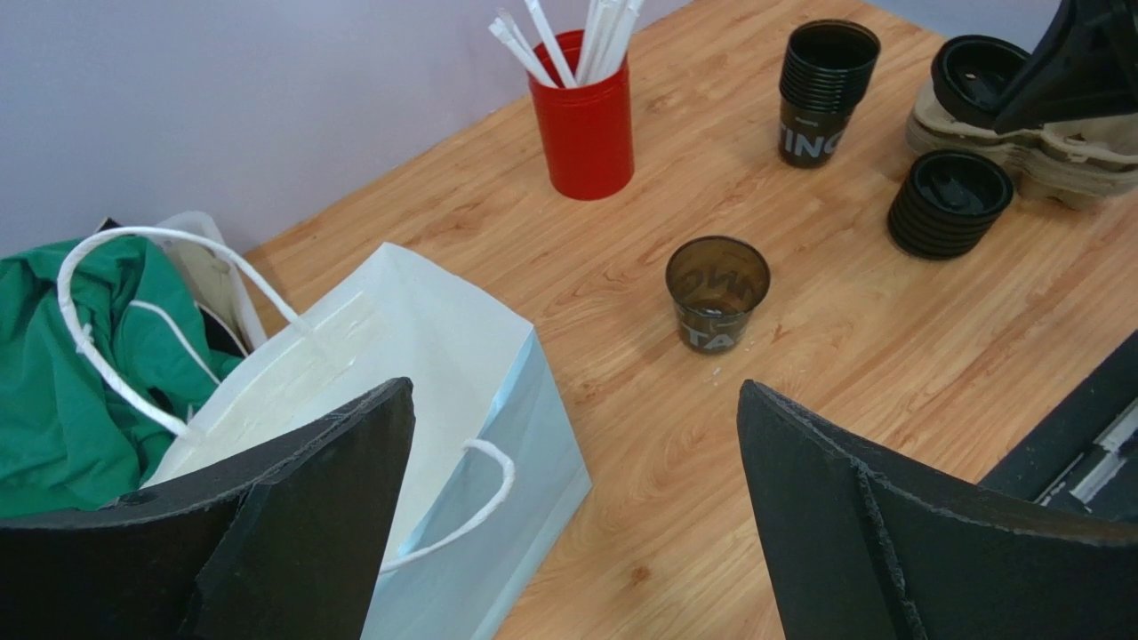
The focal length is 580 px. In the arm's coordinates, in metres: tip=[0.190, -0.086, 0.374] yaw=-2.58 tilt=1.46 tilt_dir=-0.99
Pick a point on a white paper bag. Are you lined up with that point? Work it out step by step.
White paper bag: pixel (404, 321)
Where the gripper would land if it went straight down: (641, 606)
Gap right in the image ~ -0.132 m
Gap up in the image ~ 0.135 m
Image right, in the arm's axes = (cos(yaw), sin(yaw)) = (cos(-2.58), sin(-2.58)) = (-0.846, -0.533)
Image up, in the arm's axes = (-sin(yaw), cos(yaw)) = (0.533, -0.846)
Move = gap right * image right + gap up * image up = -0.132 * (-0.846, -0.533) + 0.135 * (0.533, -0.846) = (0.184, -0.044) m
Goal = tip + move = (0.190, -0.086) + (0.184, -0.044) = (0.374, -0.130) m
Length of the move = sqrt(0.184**2 + (-0.044)**2) = 0.189 m
Lined up (within 0.02 m)? 0.189 >= 0.02, so no
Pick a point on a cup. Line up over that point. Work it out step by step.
Cup: pixel (717, 274)
Where the gripper would land if it went straight down: (641, 606)
Gap right in the image ~ 0.087 m
Gap up in the image ~ 0.283 m
Image right, in the arm's axes = (cos(yaw), sin(yaw)) = (cos(-2.58), sin(-2.58)) = (-0.846, -0.533)
Image up, in the arm's axes = (-sin(yaw), cos(yaw)) = (0.533, -0.846)
Move = gap right * image right + gap up * image up = 0.087 * (-0.846, -0.533) + 0.283 * (0.533, -0.846) = (0.077, -0.286) m
Goal = tip + move = (0.190, -0.086) + (0.077, -0.286) = (0.267, -0.372) m
Length of the move = sqrt(0.077**2 + (-0.286)**2) = 0.296 m
Lined up to begin with (within 0.02 m)? 0.296 >= 0.02, so no
